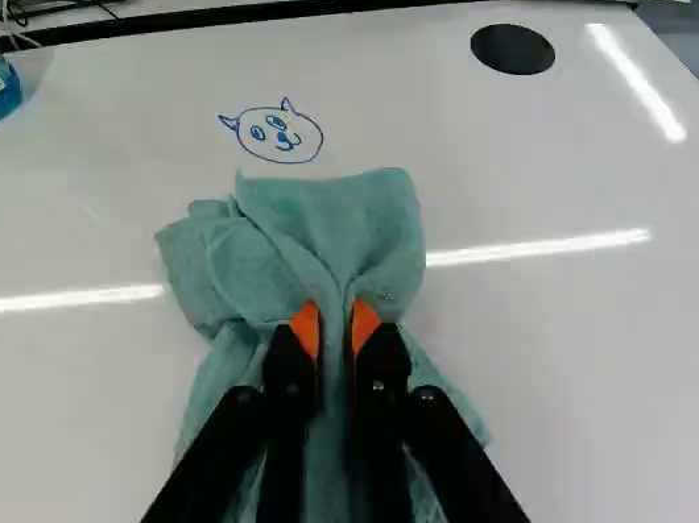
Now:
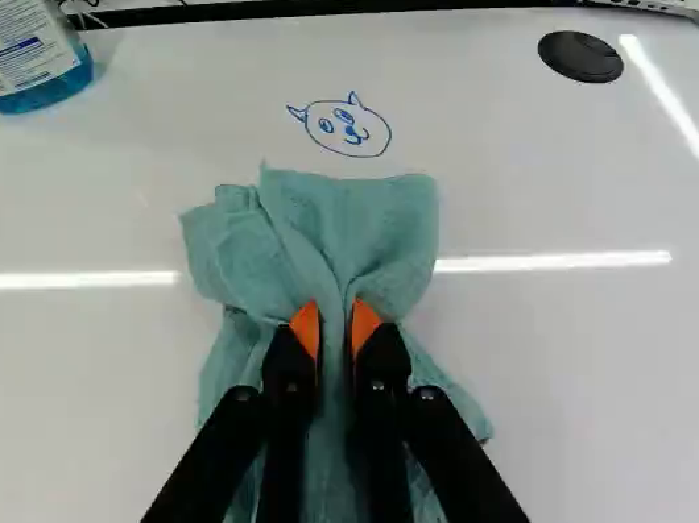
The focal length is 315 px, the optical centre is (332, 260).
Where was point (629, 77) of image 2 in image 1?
[564, 66]
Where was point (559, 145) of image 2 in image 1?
[490, 139]
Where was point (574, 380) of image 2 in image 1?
[502, 374]
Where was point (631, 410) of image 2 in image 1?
[560, 401]
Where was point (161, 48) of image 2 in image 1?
[92, 63]
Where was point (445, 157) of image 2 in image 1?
[376, 158]
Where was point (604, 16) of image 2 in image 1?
[539, 7]
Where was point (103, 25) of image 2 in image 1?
[35, 44]
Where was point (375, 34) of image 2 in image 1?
[309, 38]
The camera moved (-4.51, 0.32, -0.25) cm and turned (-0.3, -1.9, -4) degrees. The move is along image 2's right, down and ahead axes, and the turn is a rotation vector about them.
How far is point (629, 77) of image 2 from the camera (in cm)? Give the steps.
Same point in image 1: (564, 66)
Lens distortion: too large to triangulate
Depth ≈ 32.3 cm
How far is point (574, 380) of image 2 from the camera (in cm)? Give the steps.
Same point in image 1: (502, 374)
Lens distortion: small
Corrected for the turn = (502, 374) rotated by (0.3, 1.9, 4) degrees = (507, 386)
Parallax in x = 507 - 574 = -67 px
Pixels from centre = 507 - 332 = 175 px
Depth = (focal length · move right - pixels from centre · move ahead) / parallax = (315 · (-4.51) - 175 · (-0.25)) / (-67) = (-1420.65 - (-43.75)) / (-67) = -1376.9 / (-67) = 20.6 cm
